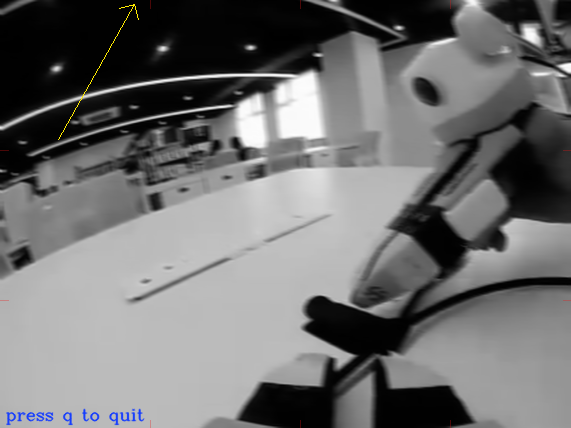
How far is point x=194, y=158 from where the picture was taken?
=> 536.0 cm
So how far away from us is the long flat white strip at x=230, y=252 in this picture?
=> 34.3 cm
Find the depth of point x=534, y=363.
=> 8.3 cm
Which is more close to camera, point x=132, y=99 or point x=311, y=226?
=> point x=311, y=226
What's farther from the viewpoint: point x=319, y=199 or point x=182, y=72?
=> point x=182, y=72
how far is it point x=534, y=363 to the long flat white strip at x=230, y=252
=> 32.4 cm
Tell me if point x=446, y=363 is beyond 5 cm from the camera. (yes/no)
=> yes
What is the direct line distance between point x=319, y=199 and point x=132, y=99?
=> 665.1 cm
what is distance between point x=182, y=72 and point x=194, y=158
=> 181.8 cm
